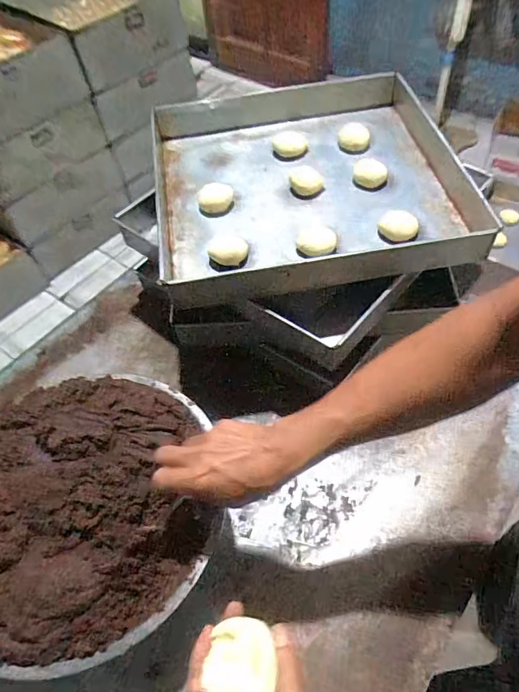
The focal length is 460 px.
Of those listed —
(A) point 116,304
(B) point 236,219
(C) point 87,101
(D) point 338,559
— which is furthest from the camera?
(C) point 87,101

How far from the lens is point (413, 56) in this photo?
206.3 centimetres

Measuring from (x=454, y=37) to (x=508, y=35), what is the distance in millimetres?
244

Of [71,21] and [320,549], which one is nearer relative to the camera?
[320,549]

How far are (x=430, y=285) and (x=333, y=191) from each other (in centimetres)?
23.7

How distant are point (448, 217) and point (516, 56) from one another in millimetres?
1926

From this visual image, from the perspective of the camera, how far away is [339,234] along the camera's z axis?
0.700 m

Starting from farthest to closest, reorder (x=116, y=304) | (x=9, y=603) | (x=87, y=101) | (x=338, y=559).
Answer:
(x=87, y=101), (x=116, y=304), (x=338, y=559), (x=9, y=603)

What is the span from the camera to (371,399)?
0.410m

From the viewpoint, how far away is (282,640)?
0.528 meters

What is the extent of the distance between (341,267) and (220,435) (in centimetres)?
29.5

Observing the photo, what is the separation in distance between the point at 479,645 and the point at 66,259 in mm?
2024

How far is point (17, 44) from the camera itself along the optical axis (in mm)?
1738

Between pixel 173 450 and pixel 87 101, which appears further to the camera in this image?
pixel 87 101

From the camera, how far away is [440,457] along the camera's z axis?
65.9cm

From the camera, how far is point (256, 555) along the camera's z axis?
59.9cm

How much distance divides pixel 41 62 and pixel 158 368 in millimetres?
1458

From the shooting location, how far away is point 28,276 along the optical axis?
6.450ft

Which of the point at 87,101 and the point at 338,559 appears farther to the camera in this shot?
the point at 87,101

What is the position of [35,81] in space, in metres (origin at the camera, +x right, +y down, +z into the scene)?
(-0.760, -0.897, 1.694)

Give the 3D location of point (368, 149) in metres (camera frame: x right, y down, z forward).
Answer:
(0.196, -0.346, 0.827)

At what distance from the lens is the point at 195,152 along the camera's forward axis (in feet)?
2.868

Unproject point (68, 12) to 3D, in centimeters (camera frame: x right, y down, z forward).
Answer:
(-83.3, -146.1, 218.9)
